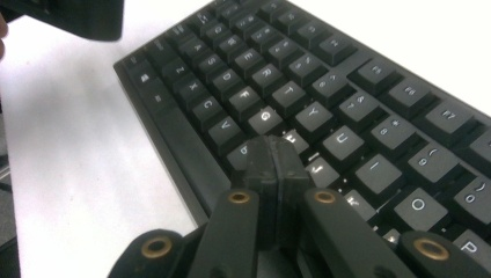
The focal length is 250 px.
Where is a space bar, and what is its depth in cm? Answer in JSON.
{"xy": [209, 181], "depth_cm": 11.9}
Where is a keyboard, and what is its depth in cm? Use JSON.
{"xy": [253, 72], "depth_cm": 14.8}
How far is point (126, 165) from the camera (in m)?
0.16
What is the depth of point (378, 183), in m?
0.10
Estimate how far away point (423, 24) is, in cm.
16.7
